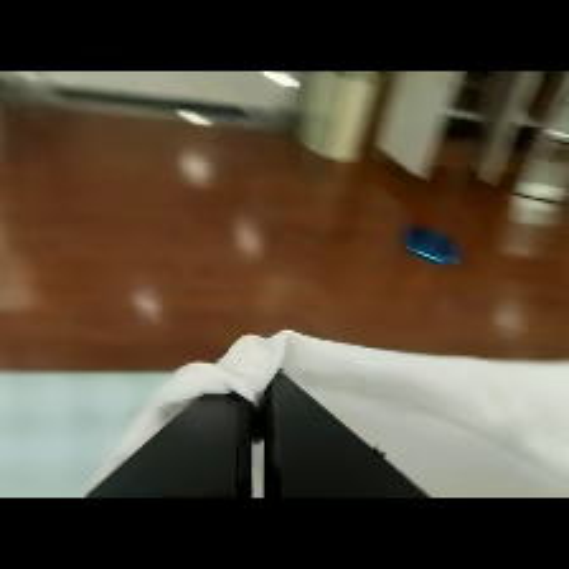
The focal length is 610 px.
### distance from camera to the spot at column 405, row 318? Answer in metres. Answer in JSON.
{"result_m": 1.9}

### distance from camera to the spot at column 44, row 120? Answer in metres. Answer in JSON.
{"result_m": 2.3}

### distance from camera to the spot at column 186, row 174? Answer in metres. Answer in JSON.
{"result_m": 2.3}

